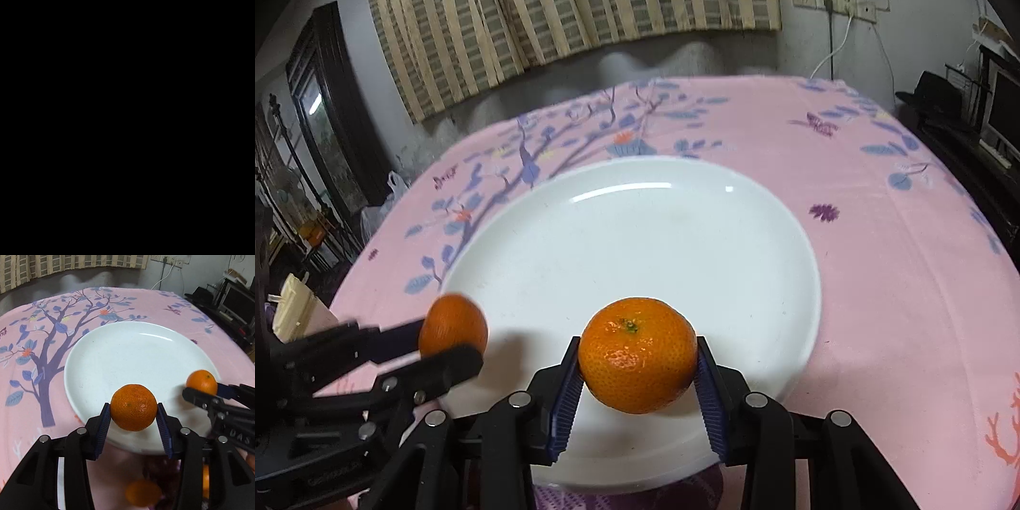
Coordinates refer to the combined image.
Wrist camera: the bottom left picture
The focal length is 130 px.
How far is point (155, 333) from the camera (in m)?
0.275
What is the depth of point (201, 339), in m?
0.323
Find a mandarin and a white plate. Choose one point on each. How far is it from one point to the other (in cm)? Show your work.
Mandarin: pixel (134, 407), depth ≈ 10.5 cm
White plate: pixel (126, 362), depth ≈ 22.6 cm
Difference across the image ≈ 5.0 cm
Depth difference = 22.6 - 10.5 = 12.1 cm
Total distance = sqrt(difference across the image^2 + depth difference^2) = sqrt(5.0^2 + 12.1^2) = 13.1 cm
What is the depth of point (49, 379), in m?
0.181
